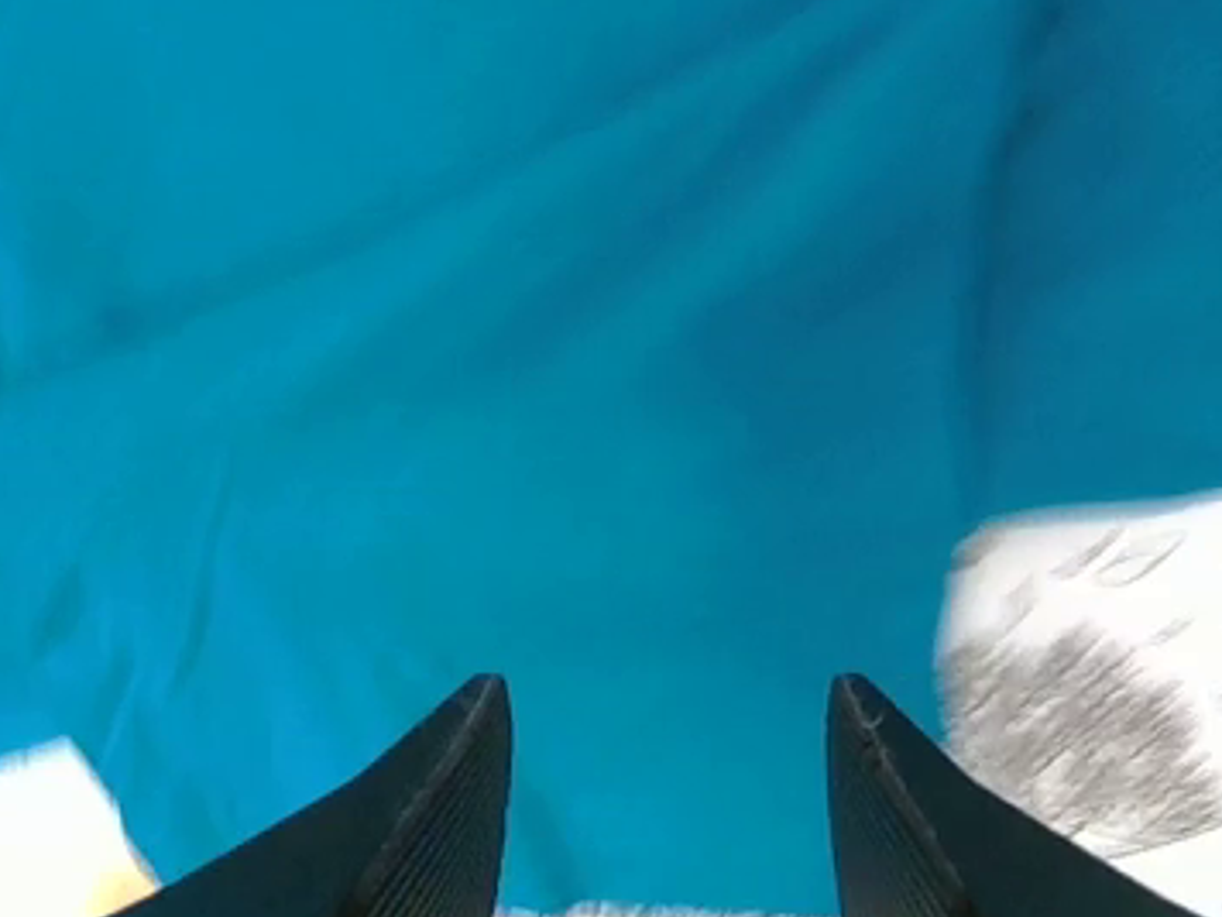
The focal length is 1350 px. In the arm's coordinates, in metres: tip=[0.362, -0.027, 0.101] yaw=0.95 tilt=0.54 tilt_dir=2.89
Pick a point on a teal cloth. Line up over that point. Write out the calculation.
Teal cloth: at (276, 214)
Going straight down, the gripper lands at: (779, 462)
Gap right in the image ≈ -0.086 m
Gap up in the image ≈ 0.039 m
Image right, in the arm's axes = (cos(yaw), sin(yaw)) = (cos(0.95), sin(0.95)) = (0.582, 0.813)
Image up, in the arm's axes = (-sin(yaw), cos(yaw)) = (-0.813, 0.582)
Move = gap right · image right + gap up · image up = -0.086 · (0.582, 0.813) + 0.039 · (-0.813, 0.582) = (-0.082, -0.047) m
Goal = tip + move = (0.362, -0.027) + (-0.082, -0.047) = (0.280, -0.074) m
Length of the move = √((-0.082)² + (-0.047)²) = 0.095 m
Lined up already (within 0.02 m)? 0.095 ≥ 0.02, so no
